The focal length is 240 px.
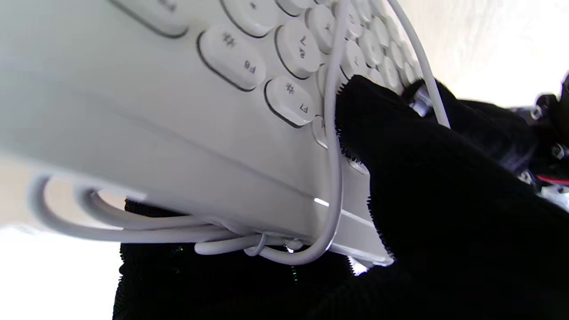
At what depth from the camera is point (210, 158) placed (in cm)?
7.3

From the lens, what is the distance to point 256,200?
0.259 ft

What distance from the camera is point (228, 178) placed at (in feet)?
0.246

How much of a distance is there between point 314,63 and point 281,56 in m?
0.016

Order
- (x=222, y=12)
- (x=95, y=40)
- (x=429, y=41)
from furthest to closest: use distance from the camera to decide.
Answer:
(x=429, y=41)
(x=222, y=12)
(x=95, y=40)

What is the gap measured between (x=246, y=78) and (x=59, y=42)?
0.048 metres

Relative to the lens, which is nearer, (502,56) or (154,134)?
(154,134)

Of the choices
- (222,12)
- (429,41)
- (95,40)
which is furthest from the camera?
(429,41)

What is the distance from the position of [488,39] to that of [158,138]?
596 mm

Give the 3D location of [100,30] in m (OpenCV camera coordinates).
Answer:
(-0.045, -0.033, 0.061)

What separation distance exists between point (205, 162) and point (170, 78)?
26 mm

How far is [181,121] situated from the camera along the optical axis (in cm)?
7.0

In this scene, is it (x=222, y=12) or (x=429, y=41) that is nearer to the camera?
(x=222, y=12)

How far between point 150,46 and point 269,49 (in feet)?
0.141

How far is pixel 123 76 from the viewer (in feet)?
0.206

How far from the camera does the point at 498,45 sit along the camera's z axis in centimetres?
44.6

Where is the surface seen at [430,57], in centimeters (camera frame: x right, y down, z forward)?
(32.5, -22.0, 51.1)

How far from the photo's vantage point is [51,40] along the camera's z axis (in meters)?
0.055

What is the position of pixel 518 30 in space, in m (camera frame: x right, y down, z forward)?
(0.408, -0.221, 0.401)

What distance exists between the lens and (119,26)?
2.50 inches

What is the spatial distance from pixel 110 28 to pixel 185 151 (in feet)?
0.120

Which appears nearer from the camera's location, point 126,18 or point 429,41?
point 126,18

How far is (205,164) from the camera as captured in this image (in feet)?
0.235
